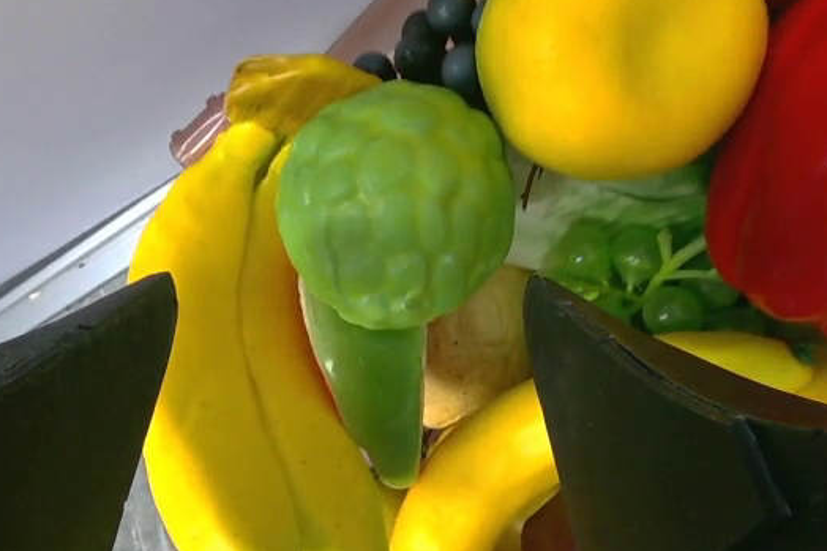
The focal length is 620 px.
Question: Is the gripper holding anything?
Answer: No, the gripper's fingers are open and don't appear to be holding anything.

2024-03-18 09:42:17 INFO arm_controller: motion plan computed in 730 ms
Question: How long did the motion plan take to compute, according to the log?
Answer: 730 ms

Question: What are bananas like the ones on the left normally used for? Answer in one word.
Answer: Eating

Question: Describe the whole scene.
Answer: A pile of colourful fruits and vegetables, possibly fake, sits between two dark gripper fingers. There are yellow bananas on the left, a bumpy green fruit near the middle, and a round yellow fruit and a red item at the upper right. Dark and green grapes are also visible, with a pale surface in the upper left.

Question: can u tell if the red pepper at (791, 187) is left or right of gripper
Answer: right

